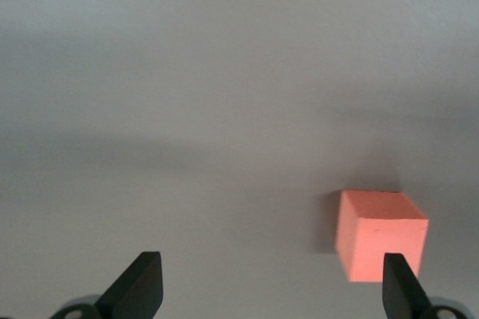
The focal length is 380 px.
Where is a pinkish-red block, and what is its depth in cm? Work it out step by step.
Location: (380, 222)
Endpoints: (379, 282), (384, 192)
Size in pixels = sqrt((384 - 379)^2 + (282 - 192)^2) = 90 px
Real size: about 7.9 cm
Depth = focal length * real size / size in pixels = 380 * 7.9 / 90 = 33.4 cm
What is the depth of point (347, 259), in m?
0.328
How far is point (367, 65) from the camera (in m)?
0.331
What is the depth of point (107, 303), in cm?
11.5
